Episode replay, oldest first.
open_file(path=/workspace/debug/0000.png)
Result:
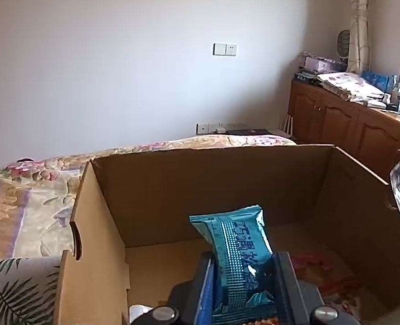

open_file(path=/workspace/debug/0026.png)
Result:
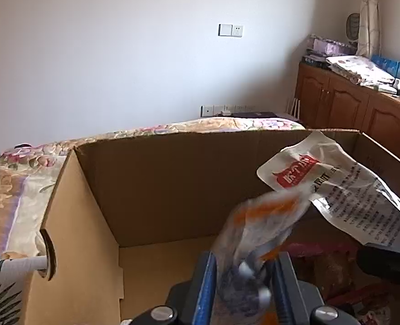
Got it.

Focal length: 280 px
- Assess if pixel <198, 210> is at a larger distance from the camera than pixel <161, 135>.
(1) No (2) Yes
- 2
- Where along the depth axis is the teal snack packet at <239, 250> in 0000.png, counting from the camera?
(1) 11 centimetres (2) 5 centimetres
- 1
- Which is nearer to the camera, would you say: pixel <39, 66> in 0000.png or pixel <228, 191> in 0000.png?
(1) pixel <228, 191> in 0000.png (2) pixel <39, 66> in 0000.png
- 1
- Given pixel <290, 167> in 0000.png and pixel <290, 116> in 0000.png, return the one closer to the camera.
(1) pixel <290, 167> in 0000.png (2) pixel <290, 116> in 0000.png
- 1
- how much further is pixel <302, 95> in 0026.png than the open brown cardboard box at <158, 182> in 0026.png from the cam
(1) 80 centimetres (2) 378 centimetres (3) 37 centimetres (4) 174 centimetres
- 4
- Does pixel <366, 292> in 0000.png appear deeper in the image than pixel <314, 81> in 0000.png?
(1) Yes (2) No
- 2
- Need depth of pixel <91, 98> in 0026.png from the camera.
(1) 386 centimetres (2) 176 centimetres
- 2
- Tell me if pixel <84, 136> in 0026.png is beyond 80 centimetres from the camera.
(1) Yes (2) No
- 1
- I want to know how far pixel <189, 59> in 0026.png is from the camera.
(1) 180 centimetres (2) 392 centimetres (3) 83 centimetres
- 1
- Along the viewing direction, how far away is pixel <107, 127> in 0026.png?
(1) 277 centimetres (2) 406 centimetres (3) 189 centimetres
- 3
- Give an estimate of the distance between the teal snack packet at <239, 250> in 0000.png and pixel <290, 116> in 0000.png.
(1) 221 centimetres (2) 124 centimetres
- 1
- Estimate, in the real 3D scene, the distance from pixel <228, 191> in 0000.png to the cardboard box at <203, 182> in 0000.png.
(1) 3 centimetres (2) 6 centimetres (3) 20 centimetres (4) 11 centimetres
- 1
